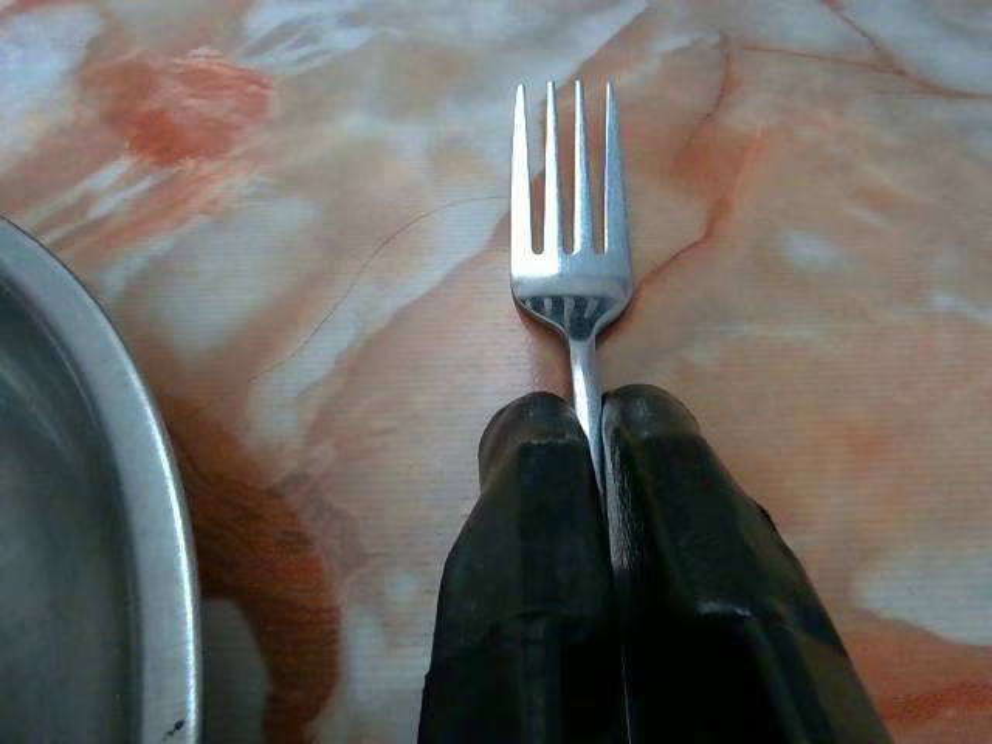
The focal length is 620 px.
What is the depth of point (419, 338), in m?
0.114
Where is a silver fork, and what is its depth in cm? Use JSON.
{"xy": [577, 290], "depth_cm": 12.0}
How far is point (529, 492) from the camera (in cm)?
7.0
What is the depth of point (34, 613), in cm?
8.7
